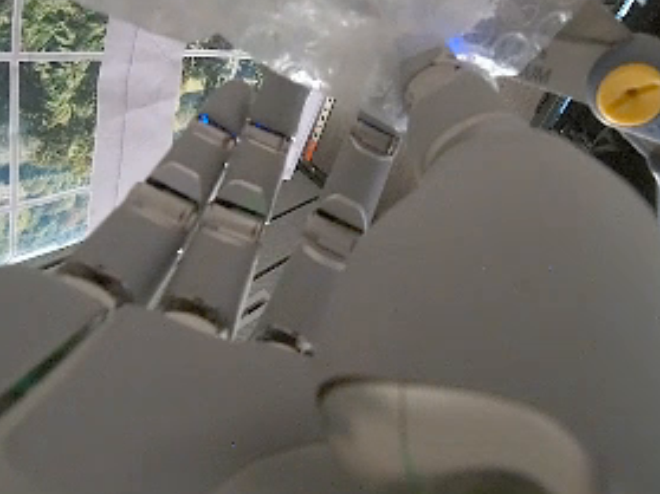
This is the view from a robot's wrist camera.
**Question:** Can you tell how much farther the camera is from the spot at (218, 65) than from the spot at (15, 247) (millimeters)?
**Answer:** About 147 mm.

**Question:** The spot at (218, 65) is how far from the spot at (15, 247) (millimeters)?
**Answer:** About 418 mm.

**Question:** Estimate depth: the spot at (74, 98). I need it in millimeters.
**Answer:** About 743 mm.

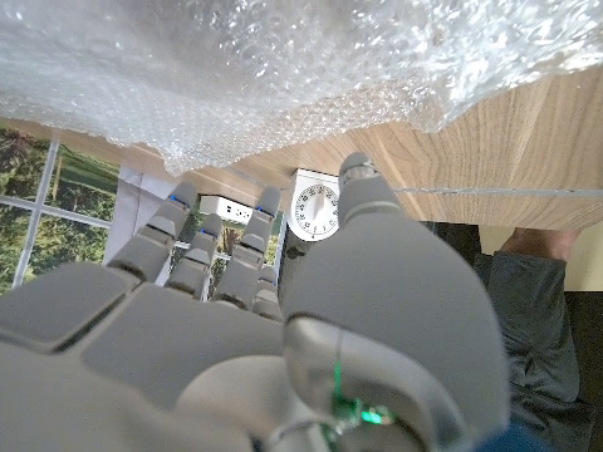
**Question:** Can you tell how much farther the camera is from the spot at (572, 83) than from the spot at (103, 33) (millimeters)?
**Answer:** About 68 mm.

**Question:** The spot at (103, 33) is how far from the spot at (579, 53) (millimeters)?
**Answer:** About 180 mm.

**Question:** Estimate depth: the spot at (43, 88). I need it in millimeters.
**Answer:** About 171 mm.

